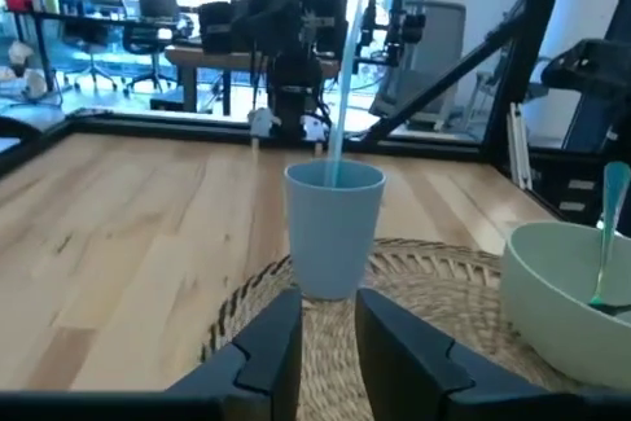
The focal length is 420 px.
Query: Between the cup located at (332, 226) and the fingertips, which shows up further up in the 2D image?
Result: The cup located at (332, 226)
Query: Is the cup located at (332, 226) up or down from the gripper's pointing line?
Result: Down
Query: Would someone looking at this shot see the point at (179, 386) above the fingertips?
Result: No
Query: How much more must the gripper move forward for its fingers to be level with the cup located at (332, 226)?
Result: Approx. 21.1 centimetres
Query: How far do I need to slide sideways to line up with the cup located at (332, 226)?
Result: Right by 1.9 centimetres
